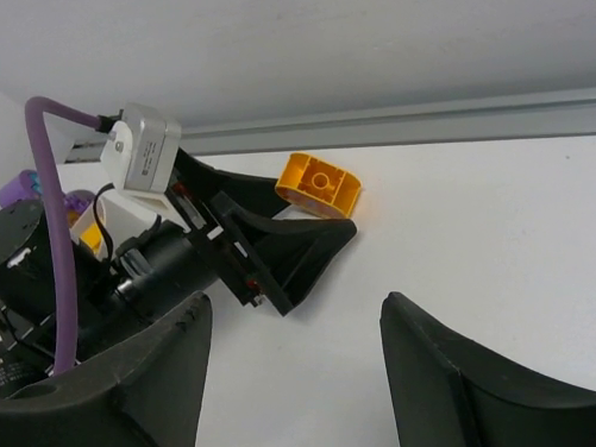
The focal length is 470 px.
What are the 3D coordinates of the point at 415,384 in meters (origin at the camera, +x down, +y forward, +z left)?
(0.036, 0.105, -0.026)

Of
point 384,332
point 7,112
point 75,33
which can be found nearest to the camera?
point 384,332

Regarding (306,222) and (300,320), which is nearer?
(306,222)

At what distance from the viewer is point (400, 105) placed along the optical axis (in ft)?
1.505

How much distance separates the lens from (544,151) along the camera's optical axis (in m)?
0.328

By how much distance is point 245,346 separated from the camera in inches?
14.99

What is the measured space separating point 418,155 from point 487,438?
335 millimetres

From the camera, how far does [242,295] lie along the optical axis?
12.19 inches

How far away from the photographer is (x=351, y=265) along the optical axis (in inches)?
14.37

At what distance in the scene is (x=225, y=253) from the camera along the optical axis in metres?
0.292

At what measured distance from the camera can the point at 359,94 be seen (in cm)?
46.6

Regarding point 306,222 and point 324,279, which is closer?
point 306,222

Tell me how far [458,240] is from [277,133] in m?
0.252

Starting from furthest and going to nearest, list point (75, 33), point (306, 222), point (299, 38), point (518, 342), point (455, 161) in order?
point (75, 33), point (299, 38), point (455, 161), point (306, 222), point (518, 342)

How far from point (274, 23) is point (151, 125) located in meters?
0.216

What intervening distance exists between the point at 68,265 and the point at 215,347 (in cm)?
18.4

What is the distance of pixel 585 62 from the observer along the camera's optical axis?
349mm

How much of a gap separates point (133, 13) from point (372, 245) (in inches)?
13.13

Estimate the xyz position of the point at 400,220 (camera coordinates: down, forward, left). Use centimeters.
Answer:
(-0.2, 36.2, -7.8)

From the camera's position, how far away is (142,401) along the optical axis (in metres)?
0.084

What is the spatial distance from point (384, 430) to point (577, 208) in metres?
0.188

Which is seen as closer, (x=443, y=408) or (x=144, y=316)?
(x=443, y=408)

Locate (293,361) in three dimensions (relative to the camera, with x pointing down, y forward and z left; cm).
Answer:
(10.4, 35.2, 0.4)
